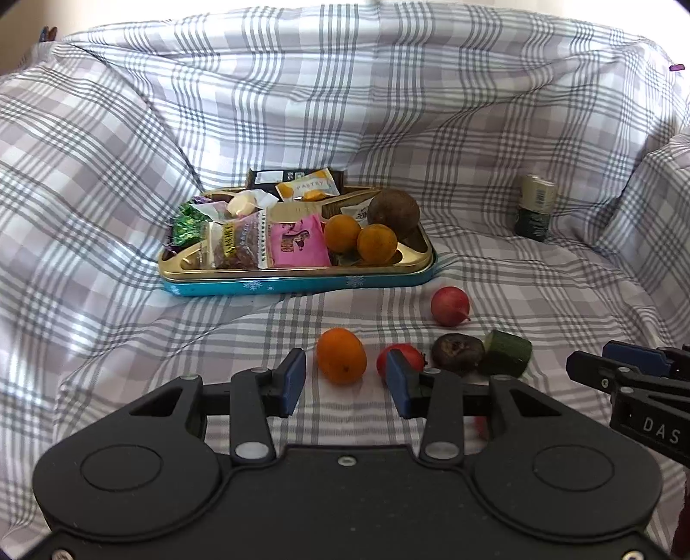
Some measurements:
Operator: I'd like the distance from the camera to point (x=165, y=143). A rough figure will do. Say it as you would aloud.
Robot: Thirty-eight centimetres
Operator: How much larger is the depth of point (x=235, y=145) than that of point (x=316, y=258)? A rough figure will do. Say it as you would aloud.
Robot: Ten centimetres
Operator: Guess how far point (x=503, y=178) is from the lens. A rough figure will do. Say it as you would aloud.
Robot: Forty-three centimetres
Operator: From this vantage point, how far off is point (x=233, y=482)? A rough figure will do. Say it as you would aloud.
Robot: Five centimetres
